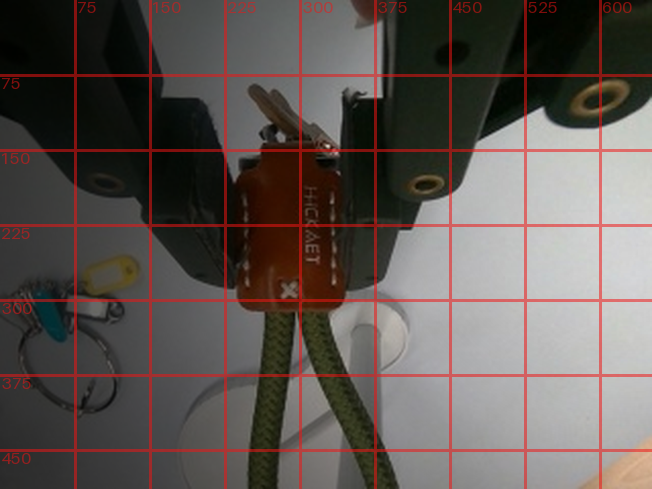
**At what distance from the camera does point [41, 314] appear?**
12.9 in

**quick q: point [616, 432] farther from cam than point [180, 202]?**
yes

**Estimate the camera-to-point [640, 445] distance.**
13.7 in

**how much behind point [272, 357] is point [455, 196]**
6.8 in

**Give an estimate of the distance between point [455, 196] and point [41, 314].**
12.3 in

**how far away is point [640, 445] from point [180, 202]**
16.5 in

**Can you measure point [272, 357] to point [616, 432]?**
13.0 in

